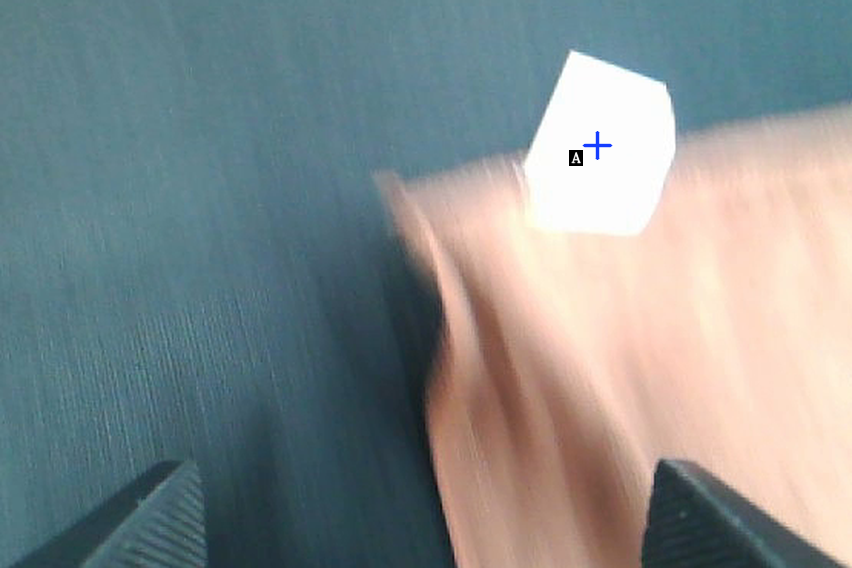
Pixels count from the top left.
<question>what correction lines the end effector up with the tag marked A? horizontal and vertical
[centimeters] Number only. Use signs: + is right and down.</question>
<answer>[5.1, -4.1]</answer>
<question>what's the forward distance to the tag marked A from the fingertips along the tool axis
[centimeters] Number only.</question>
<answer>12.1</answer>
